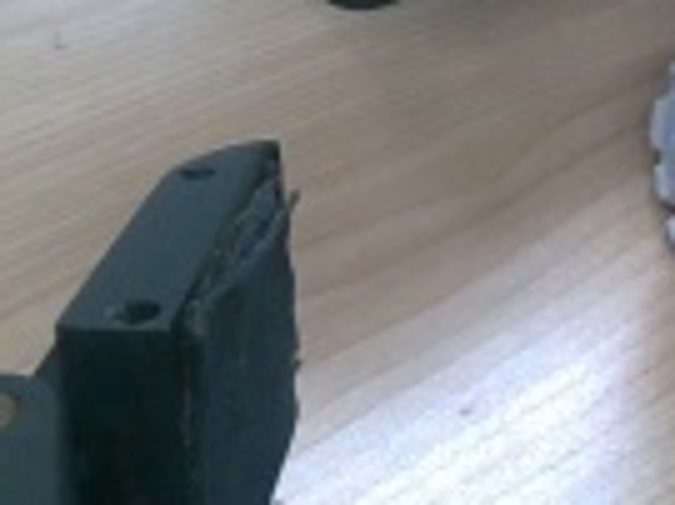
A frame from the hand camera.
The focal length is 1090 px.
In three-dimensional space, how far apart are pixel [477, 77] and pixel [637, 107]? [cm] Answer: 4.2 cm
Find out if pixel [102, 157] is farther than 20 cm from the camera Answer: yep
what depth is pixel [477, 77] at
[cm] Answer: 27.9 cm
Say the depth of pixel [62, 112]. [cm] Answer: 26.9 cm
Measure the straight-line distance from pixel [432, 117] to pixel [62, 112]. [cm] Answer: 8.9 cm
